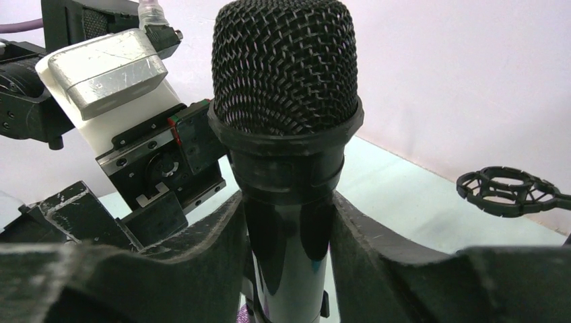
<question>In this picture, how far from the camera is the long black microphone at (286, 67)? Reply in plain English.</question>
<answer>Relative to the camera, the long black microphone at (286, 67) sits at a depth of 79 mm.</answer>
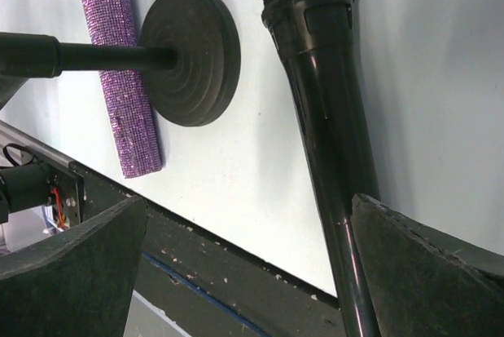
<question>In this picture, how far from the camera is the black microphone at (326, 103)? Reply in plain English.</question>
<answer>Relative to the camera, the black microphone at (326, 103) sits at a depth of 180 mm.</answer>
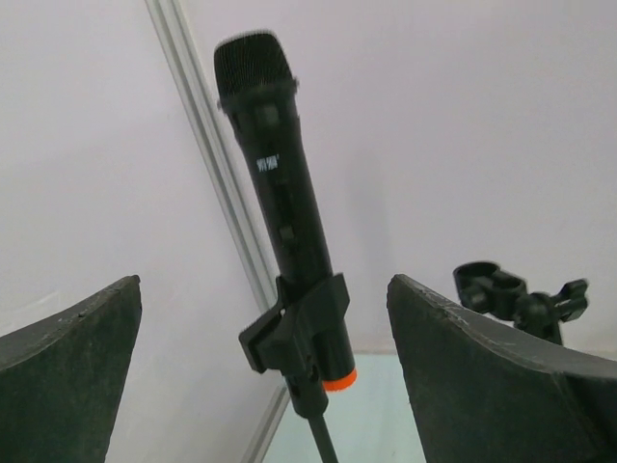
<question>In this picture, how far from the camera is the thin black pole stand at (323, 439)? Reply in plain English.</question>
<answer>Relative to the camera, the thin black pole stand at (323, 439) sits at a depth of 282 mm.</answer>
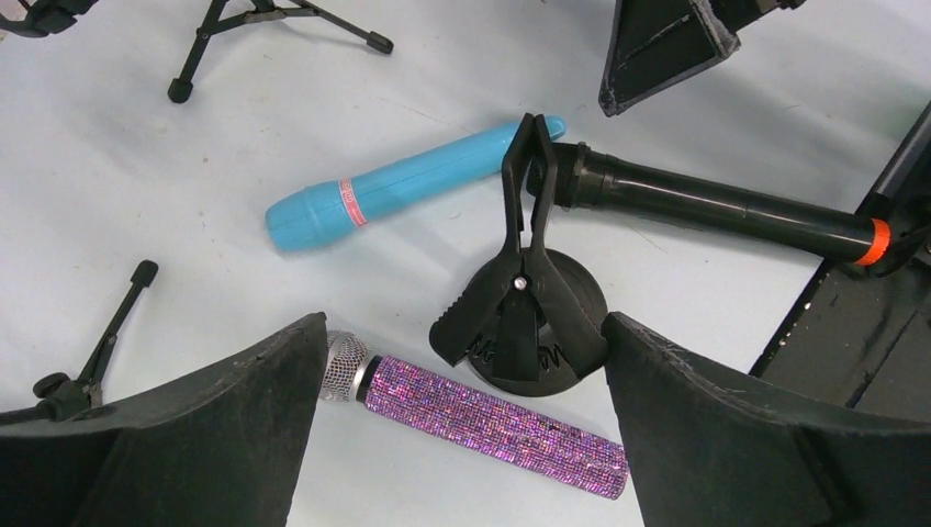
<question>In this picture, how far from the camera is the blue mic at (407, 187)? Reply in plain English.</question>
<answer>Relative to the camera, the blue mic at (407, 187) sits at a depth of 349 mm.</answer>
